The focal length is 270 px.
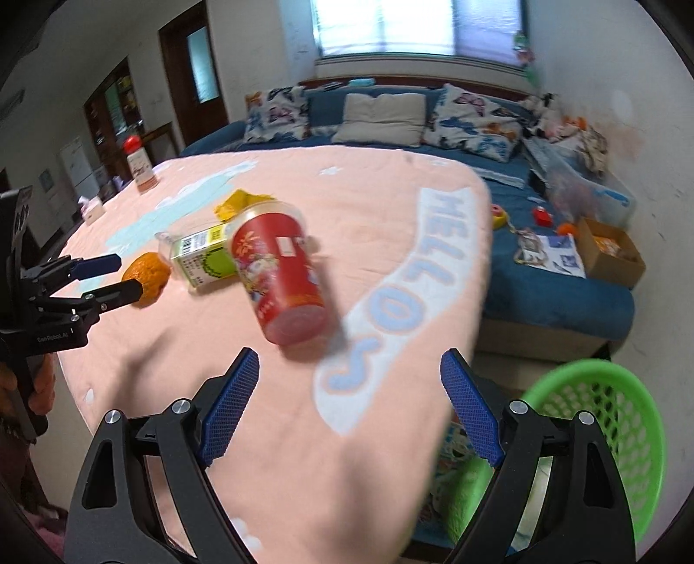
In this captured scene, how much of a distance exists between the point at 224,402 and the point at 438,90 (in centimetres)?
201.5

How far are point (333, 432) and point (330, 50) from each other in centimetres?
303.8

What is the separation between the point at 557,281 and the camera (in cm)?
61.6

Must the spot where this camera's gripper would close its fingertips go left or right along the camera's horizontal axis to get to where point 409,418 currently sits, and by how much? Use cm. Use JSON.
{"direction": "right", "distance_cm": 4.3}

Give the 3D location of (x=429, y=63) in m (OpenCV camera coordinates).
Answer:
(0.714, -1.926, 1.727)

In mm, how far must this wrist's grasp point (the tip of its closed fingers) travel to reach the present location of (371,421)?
82

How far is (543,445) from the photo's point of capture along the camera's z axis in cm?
5.4

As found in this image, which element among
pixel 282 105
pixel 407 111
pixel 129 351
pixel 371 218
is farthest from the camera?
pixel 282 105

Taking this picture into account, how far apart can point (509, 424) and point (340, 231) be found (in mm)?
301

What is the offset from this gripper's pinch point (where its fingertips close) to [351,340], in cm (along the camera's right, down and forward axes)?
(0.1, 1.6, 9.8)

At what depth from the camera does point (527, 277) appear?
0.65 metres

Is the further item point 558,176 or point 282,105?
point 282,105

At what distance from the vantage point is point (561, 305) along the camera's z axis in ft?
1.92

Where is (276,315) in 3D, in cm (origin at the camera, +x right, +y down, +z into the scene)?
(-5.3, 2.6, 18.8)

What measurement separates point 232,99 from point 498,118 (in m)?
2.31

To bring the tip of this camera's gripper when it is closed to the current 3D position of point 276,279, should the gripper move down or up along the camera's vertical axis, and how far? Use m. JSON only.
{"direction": "up", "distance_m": 0.037}

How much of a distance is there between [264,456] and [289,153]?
24.78 inches

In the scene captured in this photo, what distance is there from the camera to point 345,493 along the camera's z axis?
0.14 m

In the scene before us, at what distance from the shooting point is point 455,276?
0.27 m

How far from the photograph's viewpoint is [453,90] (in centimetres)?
133.4

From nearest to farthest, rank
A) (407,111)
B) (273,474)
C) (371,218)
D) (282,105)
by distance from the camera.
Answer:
1. (273,474)
2. (371,218)
3. (407,111)
4. (282,105)

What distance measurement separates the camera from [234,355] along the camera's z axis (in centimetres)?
22.1

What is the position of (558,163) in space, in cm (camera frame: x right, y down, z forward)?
(83.8, -46.8, 75.1)

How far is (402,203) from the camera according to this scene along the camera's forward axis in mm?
378

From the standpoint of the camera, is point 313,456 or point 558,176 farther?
point 558,176

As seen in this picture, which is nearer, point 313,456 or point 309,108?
point 313,456

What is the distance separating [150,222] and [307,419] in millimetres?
550
